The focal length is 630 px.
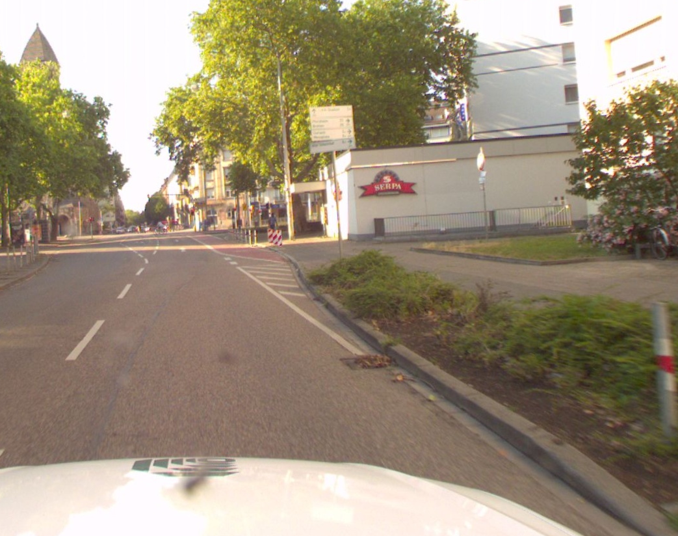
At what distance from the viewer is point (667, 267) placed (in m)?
14.2

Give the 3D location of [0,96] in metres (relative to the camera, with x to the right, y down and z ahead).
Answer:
(-27.04, -13.58, 45.24)

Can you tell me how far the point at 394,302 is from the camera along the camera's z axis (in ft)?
30.5

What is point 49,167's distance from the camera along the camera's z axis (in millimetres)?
55569

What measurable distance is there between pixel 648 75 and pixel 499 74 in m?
31.0

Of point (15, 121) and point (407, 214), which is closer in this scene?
point (407, 214)

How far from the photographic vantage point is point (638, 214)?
1620 cm

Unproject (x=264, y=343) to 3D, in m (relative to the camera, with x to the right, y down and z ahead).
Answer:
(-1.00, 0.94, 8.07)

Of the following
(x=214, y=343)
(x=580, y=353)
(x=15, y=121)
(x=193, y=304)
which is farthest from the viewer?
(x=15, y=121)

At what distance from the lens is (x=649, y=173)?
16459mm

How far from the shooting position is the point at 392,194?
104ft

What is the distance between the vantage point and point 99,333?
28.6ft

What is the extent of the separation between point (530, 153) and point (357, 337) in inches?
1041

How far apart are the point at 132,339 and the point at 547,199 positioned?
28.1 meters

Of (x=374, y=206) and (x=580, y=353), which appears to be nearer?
(x=580, y=353)

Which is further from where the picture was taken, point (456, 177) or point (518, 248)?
point (456, 177)

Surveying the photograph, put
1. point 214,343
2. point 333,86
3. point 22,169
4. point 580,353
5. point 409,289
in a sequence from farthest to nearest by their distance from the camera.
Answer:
point 22,169 → point 333,86 → point 409,289 → point 214,343 → point 580,353

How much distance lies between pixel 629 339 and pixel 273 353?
11.3 feet

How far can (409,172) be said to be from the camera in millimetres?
31934

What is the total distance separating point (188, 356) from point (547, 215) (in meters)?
28.3

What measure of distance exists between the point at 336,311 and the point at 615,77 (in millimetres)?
14517

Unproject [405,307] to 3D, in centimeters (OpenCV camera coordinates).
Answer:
(81, 51, 925)

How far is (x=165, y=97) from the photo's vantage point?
42772mm
